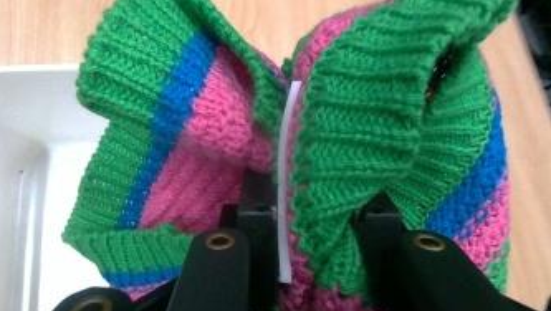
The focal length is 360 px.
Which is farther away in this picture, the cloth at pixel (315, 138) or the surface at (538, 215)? surface at (538, 215)
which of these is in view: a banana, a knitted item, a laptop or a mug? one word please knitted
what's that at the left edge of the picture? a white tray or bin
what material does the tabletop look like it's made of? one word wood
